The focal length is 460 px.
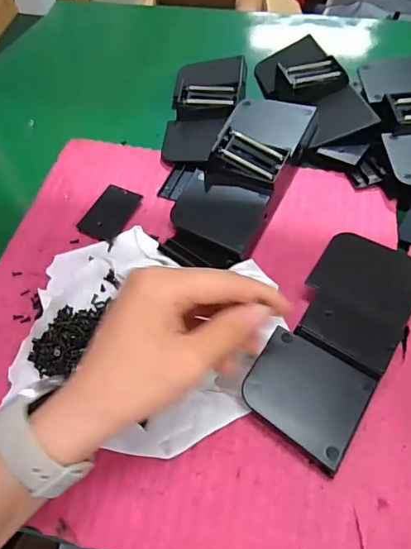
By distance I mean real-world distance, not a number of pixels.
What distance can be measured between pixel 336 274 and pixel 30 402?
0.731 feet

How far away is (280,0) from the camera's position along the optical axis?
3.602 ft

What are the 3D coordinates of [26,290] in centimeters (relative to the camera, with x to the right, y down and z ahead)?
(-14.3, 1.3, 35.9)

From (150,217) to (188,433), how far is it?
0.184m

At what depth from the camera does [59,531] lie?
0.276 m

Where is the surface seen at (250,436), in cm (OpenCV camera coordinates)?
(2.9, 10.4, 30.4)

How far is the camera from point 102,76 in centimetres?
61.5

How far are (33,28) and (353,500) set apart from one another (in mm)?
611

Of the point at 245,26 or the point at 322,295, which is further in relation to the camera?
the point at 245,26

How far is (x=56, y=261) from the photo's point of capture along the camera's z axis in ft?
1.203

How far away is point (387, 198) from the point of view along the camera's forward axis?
0.409 metres

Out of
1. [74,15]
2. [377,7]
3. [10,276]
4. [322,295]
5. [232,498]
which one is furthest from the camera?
[377,7]

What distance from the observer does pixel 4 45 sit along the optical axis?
1.811 ft

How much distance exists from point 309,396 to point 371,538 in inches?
3.28

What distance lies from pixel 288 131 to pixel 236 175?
6.7 cm

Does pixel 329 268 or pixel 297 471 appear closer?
pixel 297 471

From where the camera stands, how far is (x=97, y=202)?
401mm

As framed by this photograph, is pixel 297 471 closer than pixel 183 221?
Yes

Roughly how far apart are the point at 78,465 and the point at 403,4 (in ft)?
3.012

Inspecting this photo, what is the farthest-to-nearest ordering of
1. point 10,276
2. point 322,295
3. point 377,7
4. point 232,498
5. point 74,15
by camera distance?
point 377,7
point 74,15
point 10,276
point 322,295
point 232,498

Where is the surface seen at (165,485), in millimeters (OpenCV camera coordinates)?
(-25, 132, 289)

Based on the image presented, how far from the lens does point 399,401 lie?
0.316 meters

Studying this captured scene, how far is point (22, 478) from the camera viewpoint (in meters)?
0.226
